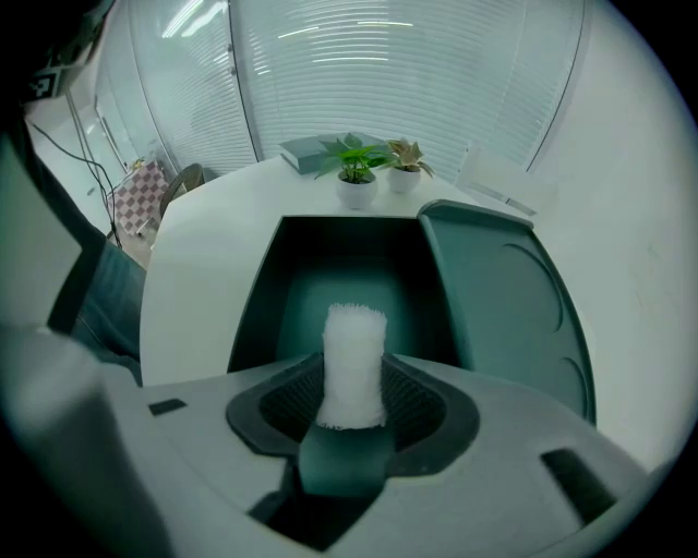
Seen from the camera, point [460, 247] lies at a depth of 10.9 cm.
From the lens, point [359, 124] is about 43.1 cm away.
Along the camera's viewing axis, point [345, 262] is 17.6 cm out.
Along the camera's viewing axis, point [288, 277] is 15.6 cm out.
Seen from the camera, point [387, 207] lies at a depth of 24.0 cm.
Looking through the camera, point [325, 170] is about 15.7 cm away.
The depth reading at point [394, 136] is 42.4 cm.
